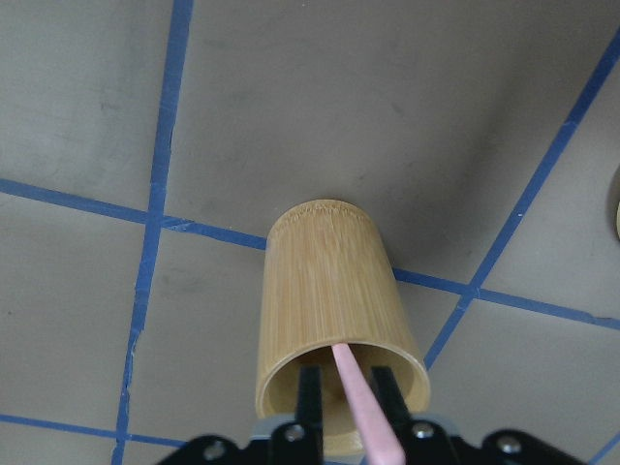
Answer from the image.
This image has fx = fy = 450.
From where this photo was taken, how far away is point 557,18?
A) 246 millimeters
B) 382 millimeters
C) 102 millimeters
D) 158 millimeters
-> A) 246 millimeters
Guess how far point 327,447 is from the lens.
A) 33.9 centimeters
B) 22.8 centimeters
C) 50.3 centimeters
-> B) 22.8 centimeters
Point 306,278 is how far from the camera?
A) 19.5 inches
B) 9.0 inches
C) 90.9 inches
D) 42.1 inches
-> B) 9.0 inches
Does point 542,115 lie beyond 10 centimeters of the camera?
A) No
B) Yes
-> B) Yes
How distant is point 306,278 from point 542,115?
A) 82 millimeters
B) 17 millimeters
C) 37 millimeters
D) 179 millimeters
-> D) 179 millimeters
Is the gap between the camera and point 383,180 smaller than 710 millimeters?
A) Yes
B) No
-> A) Yes
